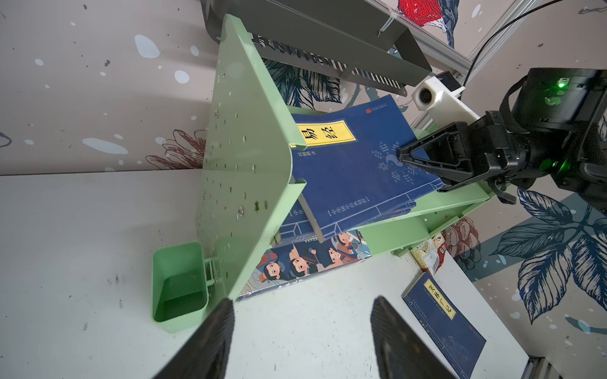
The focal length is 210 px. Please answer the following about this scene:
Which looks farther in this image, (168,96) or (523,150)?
(168,96)

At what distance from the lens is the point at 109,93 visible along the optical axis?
0.357m

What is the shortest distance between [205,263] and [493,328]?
2.581ft

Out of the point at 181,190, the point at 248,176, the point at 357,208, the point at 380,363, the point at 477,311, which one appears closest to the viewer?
the point at 380,363

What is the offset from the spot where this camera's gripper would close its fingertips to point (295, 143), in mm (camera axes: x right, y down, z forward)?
(-3, -72, 22)

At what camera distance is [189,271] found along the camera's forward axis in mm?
365

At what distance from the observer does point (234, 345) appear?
34.4cm

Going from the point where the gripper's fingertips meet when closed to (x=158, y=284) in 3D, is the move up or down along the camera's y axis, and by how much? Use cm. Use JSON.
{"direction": "down", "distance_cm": 8.0}

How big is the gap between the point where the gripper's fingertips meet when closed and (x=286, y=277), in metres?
0.204

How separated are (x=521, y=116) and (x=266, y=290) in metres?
0.369

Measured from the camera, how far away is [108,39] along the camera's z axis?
31.2cm

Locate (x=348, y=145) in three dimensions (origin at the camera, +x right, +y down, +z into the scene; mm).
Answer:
(52, -41, 240)

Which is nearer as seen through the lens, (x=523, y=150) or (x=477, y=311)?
(x=523, y=150)

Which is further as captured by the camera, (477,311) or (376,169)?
(477,311)

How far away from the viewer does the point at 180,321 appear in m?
0.275

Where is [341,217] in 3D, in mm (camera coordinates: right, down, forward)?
(34, 26, 186)

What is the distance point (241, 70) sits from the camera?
6.80 inches

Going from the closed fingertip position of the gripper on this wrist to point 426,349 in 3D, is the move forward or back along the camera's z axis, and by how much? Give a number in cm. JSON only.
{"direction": "back", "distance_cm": 2.9}

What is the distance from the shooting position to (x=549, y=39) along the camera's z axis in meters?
0.547

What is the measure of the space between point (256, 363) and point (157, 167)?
1.410ft

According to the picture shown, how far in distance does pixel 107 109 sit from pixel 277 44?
0.330m

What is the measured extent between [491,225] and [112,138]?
40.27 inches

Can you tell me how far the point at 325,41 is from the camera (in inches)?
10.70

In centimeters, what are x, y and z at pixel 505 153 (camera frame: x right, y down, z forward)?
(21.5, -3.1, 22.6)

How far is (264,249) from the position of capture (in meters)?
0.169

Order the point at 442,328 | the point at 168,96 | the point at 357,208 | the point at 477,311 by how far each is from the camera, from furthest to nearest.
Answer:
1. the point at 477,311
2. the point at 442,328
3. the point at 168,96
4. the point at 357,208

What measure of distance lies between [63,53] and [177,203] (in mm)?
269
